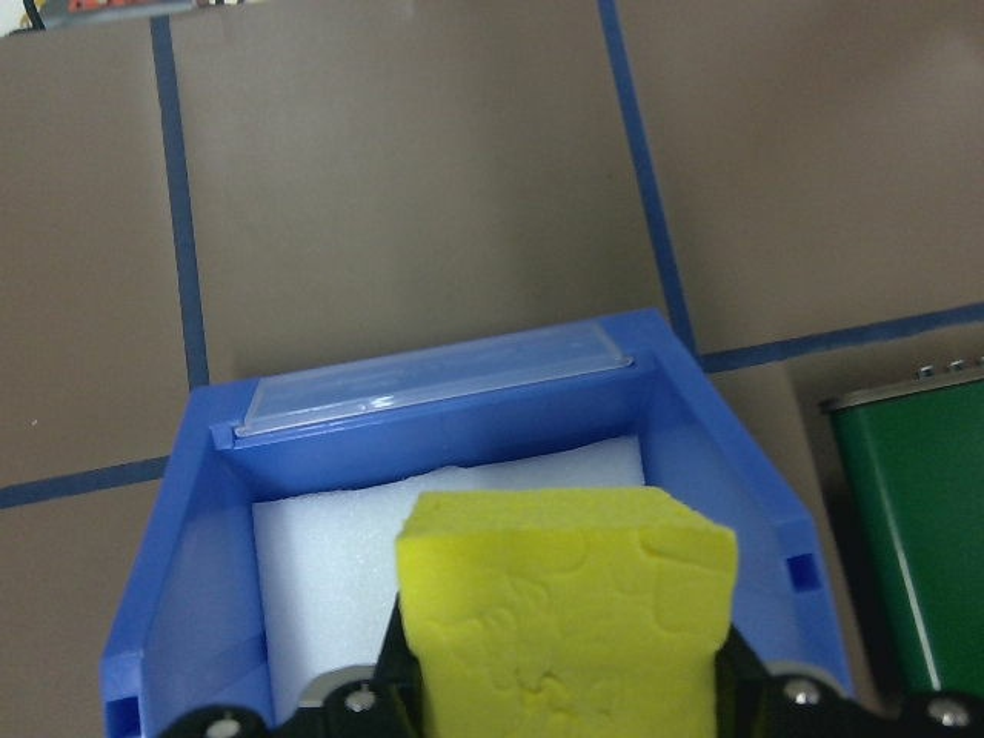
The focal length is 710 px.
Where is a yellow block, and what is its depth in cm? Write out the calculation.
Pixel: (569, 611)
Opposite edges: (403, 612), (729, 612)
Size in pixels = 729 - 403 = 326 px
True size ~ 5.7 cm
Depth = focal length * true size / size in pixels = 710 * 5.7 / 326 = 12.4 cm
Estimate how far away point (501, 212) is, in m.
0.367
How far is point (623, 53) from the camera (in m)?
0.388
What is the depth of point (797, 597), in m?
0.201
